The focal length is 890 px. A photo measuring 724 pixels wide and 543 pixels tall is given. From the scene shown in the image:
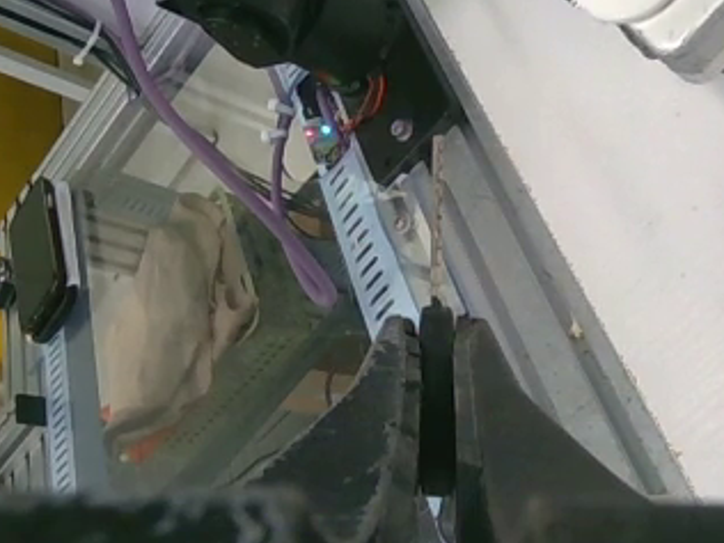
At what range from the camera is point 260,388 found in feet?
2.718

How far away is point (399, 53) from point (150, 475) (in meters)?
0.466

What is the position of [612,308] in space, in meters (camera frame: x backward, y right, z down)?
(-0.387, 0.111, 0.016)

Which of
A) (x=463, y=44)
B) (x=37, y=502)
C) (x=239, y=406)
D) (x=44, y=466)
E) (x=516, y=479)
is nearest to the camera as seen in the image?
(x=37, y=502)

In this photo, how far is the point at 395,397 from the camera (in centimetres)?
10.4

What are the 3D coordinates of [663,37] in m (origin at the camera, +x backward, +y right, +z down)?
(-0.196, 0.069, -0.054)

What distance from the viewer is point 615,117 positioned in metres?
0.410

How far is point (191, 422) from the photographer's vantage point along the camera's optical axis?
0.906 metres

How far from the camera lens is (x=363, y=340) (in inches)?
21.57

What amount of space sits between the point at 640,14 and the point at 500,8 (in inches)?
12.27

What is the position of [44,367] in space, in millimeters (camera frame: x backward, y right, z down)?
(-841, -285, 86)

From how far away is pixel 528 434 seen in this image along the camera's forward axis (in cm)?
9.2

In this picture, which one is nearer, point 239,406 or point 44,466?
point 44,466

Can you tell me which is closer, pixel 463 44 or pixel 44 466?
pixel 463 44

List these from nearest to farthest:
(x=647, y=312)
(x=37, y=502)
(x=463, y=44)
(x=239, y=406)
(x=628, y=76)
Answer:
(x=37, y=502) < (x=647, y=312) < (x=628, y=76) < (x=463, y=44) < (x=239, y=406)

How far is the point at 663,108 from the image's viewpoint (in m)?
0.391

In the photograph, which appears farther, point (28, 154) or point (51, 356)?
point (28, 154)

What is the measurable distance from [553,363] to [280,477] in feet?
1.121

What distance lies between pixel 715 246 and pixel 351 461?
0.307 metres

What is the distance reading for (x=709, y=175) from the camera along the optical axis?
365mm

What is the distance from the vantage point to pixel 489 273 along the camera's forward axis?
45.4 centimetres

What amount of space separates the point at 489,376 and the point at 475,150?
384mm

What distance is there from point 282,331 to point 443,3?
395 millimetres
